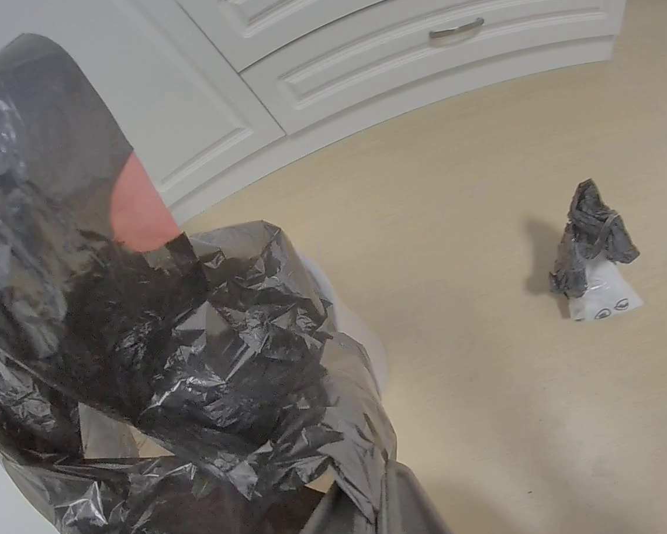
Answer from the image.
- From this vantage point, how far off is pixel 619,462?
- 24.8 centimetres
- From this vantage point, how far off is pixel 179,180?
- 71.8 centimetres
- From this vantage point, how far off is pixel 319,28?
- 46.5 centimetres
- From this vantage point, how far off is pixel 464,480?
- 33.7 centimetres
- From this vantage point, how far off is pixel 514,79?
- 56.8 centimetres
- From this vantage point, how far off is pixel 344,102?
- 60.9 centimetres
